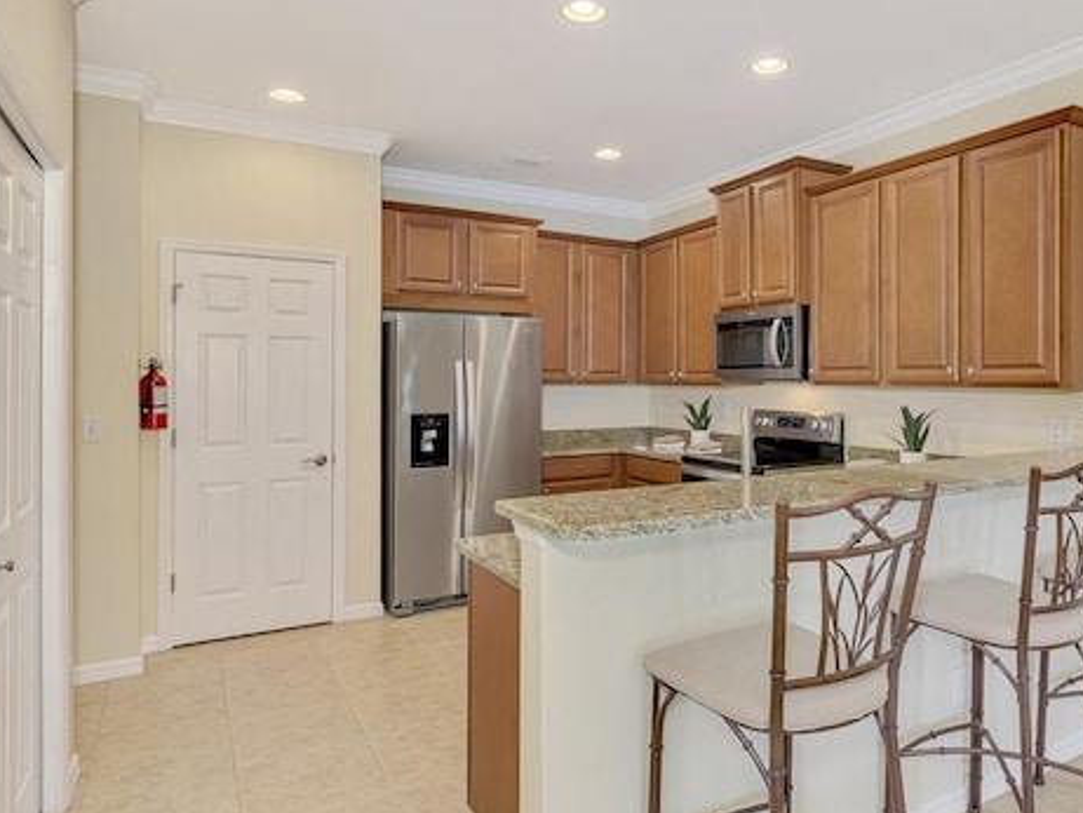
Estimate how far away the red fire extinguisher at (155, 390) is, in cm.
366.0
